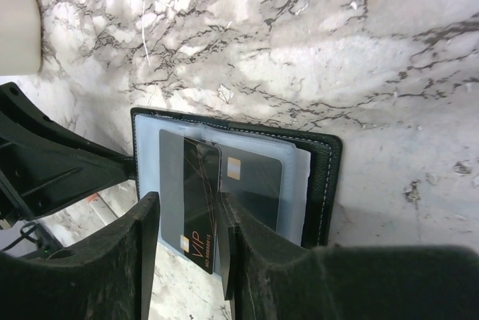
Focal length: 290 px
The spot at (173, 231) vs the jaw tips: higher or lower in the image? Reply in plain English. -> The spot at (173, 231) is lower in the image.
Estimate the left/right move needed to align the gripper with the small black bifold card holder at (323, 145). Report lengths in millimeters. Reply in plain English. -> 60mm to the right, approximately.
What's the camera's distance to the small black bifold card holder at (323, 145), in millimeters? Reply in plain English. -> It's about 125mm away.
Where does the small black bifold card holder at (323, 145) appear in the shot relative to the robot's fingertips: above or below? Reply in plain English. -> In the shot, the small black bifold card holder at (323, 145) is above the robot's fingertips.
